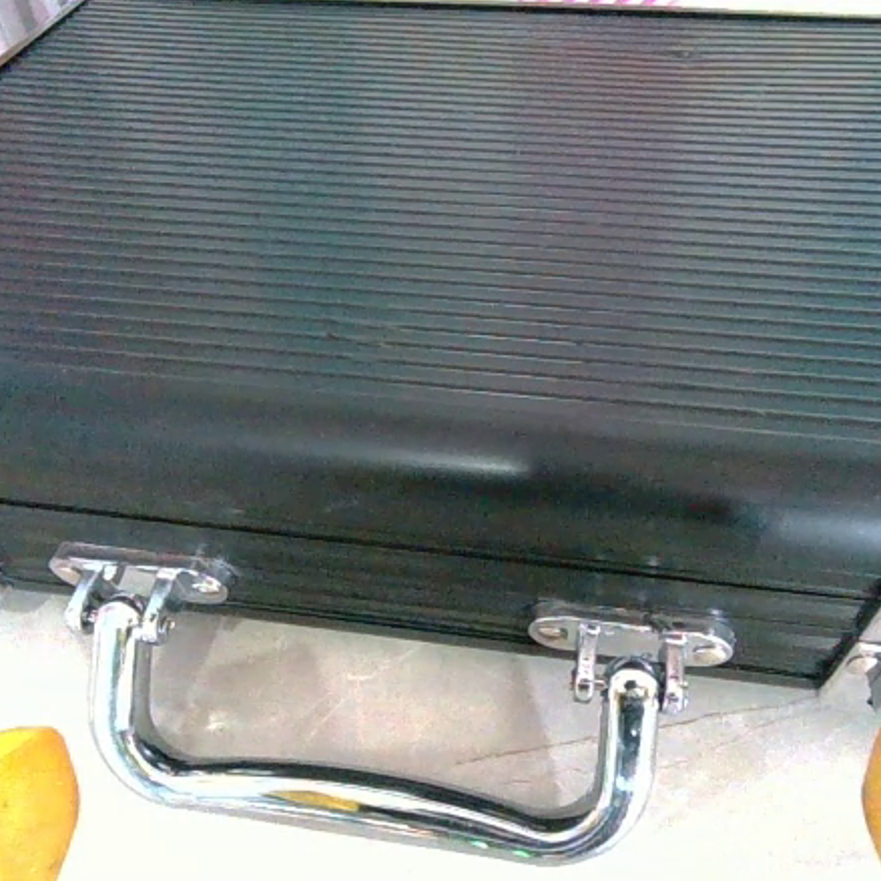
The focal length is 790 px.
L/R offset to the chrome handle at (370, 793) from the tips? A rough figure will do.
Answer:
17 millimeters to the left
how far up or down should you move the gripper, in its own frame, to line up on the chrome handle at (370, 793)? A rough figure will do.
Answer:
44 millimeters down
